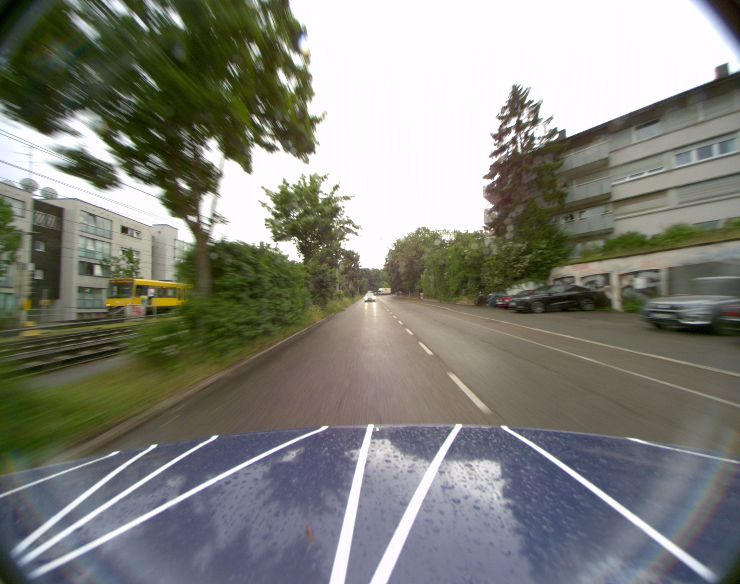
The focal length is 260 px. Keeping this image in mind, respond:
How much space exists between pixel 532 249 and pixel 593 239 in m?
6.89

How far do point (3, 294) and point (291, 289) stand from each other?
29176 mm

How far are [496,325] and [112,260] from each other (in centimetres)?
4109

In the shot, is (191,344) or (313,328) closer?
(191,344)

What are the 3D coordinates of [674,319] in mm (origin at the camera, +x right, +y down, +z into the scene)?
(8934, 719, 7652)

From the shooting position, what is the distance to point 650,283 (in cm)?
1273

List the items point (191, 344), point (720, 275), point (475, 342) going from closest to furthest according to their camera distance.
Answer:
point (191, 344) < point (475, 342) < point (720, 275)

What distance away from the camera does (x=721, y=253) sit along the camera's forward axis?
33.0ft

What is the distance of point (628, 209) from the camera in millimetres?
20443

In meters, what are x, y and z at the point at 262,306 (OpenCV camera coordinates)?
(-3.14, 0.32, 7.49)

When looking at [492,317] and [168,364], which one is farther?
[492,317]

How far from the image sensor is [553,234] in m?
19.4

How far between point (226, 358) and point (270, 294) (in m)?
2.88

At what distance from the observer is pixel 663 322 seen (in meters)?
7.82

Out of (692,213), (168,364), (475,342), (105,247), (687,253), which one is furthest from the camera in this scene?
(105,247)

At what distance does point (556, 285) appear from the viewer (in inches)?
760

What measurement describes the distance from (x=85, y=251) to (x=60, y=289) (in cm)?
442

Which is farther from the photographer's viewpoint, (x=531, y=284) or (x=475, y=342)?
(x=531, y=284)

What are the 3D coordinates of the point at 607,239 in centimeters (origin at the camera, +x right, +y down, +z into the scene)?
(1695, -395, 1862)

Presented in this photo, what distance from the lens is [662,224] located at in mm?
19117

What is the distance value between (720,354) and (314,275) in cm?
1722

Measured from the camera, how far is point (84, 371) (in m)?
5.79

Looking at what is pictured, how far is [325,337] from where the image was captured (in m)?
10.1
